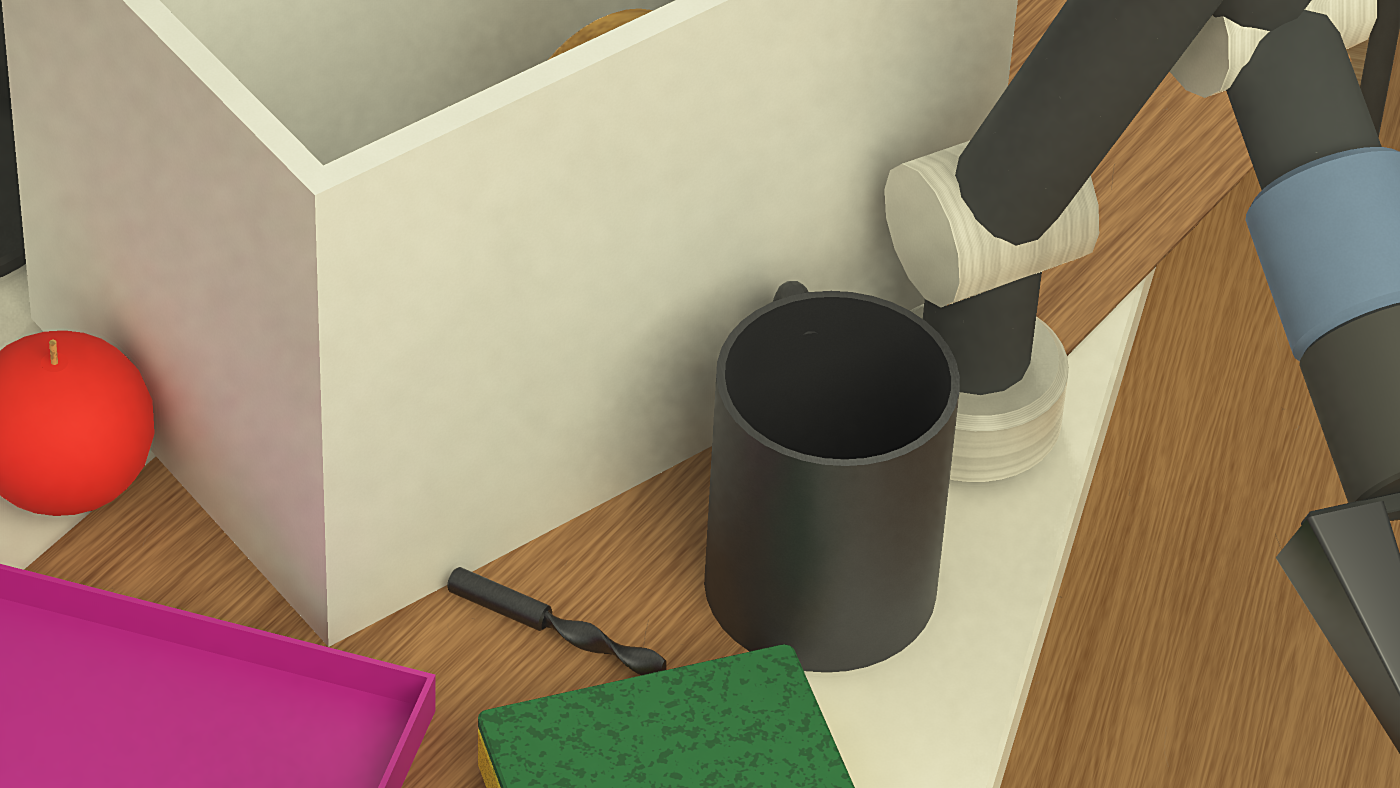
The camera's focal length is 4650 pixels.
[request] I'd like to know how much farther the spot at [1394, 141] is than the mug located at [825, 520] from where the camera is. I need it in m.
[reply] 1.28 m behind.
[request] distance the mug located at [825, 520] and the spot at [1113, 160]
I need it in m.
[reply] Close to 0.31 m.
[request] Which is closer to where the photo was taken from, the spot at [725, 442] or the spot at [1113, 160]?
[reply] The spot at [725, 442], I think.
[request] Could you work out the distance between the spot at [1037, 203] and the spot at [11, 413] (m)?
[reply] approx 0.37 m
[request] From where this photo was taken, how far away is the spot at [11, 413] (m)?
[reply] It's about 1.64 m away.
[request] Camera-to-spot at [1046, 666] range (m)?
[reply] 2.56 m, roughly.
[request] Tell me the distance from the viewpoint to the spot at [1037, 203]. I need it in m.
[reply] Somewhere near 1.60 m.
